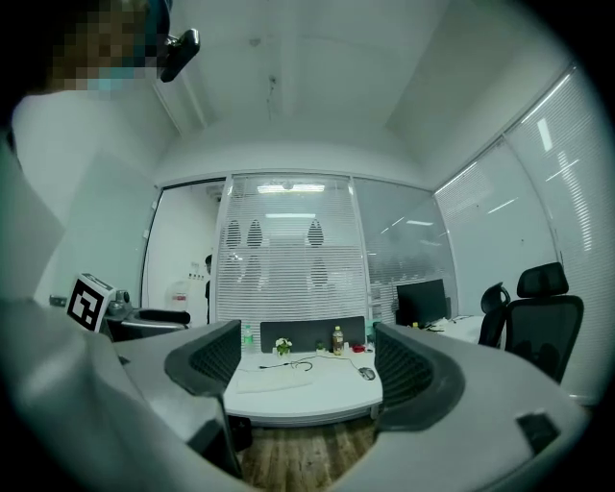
[INFO] the surface at <261, 334> / the mouse at <365, 374> distance (cm): 72
[INFO] the mouse at <365, 374> depth from viewpoint (cm): 58
[INFO] sensor-to-surface at <278, 179> distance (cm): 132
[INFO] closer to viewer the surface at <435, 282> vs the surface at <233, 161>: surface at <435, 282>
[INFO] distance from the surface at <435, 282> to the surface at <400, 228> (cm): 62
